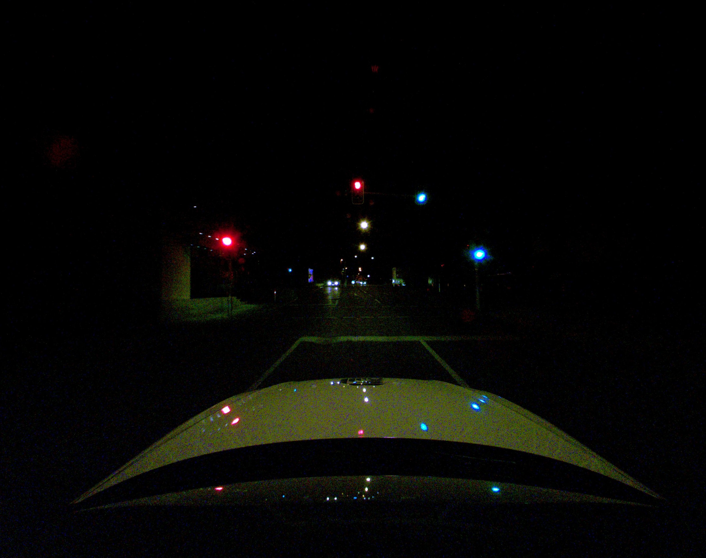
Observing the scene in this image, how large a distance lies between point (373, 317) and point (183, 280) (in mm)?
7416

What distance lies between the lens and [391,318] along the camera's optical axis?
996 centimetres

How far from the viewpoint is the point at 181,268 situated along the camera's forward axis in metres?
9.97

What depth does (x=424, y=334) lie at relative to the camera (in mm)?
7099

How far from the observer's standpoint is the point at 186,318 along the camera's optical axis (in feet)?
32.8

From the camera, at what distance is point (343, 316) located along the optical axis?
34.7 ft

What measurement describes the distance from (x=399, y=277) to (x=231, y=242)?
85.9 feet

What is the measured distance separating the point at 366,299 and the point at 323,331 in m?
11.7

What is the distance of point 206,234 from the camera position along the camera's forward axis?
10.0 metres

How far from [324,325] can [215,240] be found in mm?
6406

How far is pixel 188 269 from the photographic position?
10.4 metres

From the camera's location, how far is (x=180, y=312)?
32.6ft

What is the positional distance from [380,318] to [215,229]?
8750 mm

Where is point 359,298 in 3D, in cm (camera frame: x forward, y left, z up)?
(1997, -15, -158)

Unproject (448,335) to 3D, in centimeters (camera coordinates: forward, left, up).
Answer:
(685, -234, -150)

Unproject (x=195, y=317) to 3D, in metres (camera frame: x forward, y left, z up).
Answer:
(10.08, 6.19, -1.50)

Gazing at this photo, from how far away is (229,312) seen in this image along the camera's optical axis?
10.6 m
